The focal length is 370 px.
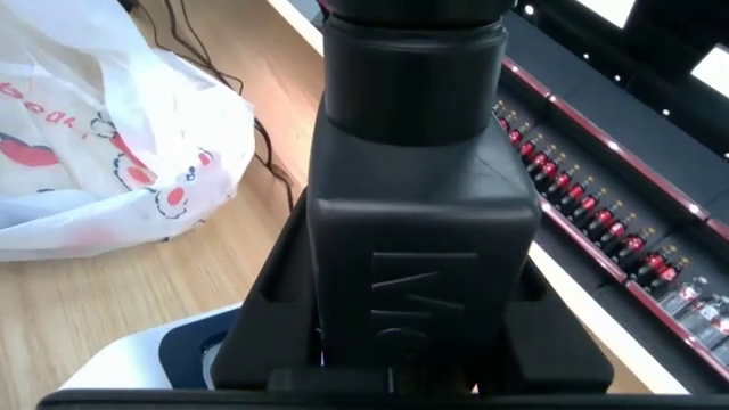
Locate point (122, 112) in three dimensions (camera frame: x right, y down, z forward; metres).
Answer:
(-0.219, -0.085, 0.334)

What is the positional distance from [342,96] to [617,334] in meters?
0.215

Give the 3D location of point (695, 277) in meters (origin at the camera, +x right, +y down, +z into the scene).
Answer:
(1.444, 0.311, 1.618)

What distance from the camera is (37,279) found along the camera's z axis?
19.4 cm

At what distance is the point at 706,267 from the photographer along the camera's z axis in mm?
1614

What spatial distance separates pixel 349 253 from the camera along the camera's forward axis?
0.059 meters

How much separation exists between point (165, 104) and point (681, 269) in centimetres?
208.3

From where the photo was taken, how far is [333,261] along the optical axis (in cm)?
6.0

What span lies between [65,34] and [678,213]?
84.75 inches

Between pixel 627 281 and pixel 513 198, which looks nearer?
pixel 513 198

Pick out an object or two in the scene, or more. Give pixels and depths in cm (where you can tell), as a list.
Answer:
- shopping bag (108, 148)
- scanner box (136, 363): 12.2 cm
- dark bottle (583, 207): 181.3 cm

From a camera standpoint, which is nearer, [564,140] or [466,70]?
[466,70]

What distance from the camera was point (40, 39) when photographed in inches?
11.61

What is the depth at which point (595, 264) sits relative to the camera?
179.2cm

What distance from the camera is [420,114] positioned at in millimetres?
62

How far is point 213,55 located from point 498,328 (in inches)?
27.79

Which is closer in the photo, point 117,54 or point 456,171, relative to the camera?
point 456,171

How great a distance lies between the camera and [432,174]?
0.061 m
